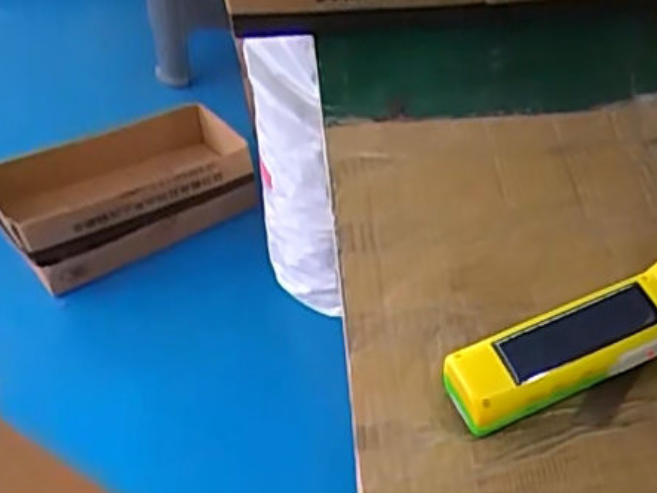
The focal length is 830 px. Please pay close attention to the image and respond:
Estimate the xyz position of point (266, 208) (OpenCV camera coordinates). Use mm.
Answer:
(-96, -58, 1404)

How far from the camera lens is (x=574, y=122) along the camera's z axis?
1.987 feet

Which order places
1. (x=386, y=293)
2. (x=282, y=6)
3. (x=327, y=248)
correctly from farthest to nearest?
(x=327, y=248) > (x=282, y=6) > (x=386, y=293)

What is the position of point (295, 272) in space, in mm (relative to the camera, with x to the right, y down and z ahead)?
(-50, 45, 1384)

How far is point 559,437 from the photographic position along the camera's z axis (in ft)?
1.371

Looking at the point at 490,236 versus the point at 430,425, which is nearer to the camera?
the point at 430,425

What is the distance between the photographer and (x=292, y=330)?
1451mm

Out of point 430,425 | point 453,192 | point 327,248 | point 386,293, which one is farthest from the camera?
point 327,248

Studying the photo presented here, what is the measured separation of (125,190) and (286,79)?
36.9 cm

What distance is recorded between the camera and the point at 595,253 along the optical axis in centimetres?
49.3

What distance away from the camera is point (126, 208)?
1419 mm

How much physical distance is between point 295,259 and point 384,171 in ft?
2.581

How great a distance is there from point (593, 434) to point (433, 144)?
26.0 cm

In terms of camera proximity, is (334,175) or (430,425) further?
(334,175)

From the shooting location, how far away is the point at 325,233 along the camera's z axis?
51.02 inches

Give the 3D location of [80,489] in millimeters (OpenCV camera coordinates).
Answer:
(-97, 96, 337)

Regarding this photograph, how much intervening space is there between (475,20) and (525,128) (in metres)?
0.146

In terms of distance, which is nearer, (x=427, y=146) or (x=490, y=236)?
(x=490, y=236)

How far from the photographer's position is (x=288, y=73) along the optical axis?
1.211 m

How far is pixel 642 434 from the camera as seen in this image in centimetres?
41.4

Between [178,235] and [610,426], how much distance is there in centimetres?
114.8

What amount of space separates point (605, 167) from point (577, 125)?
0.150ft

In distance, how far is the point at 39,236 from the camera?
4.569 feet
